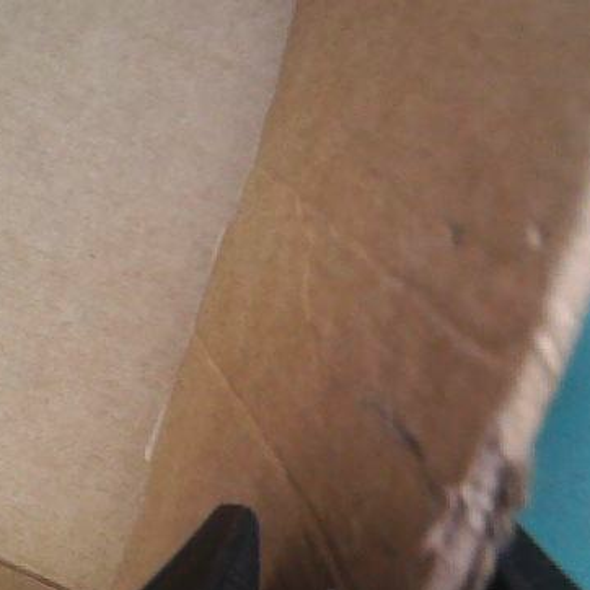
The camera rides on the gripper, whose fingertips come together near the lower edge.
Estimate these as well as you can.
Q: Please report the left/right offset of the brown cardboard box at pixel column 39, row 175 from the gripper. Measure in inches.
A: left by 3.0 in
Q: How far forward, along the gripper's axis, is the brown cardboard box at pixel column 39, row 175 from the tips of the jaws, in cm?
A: 9.0 cm
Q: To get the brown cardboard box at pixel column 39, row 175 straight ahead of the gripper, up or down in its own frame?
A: up
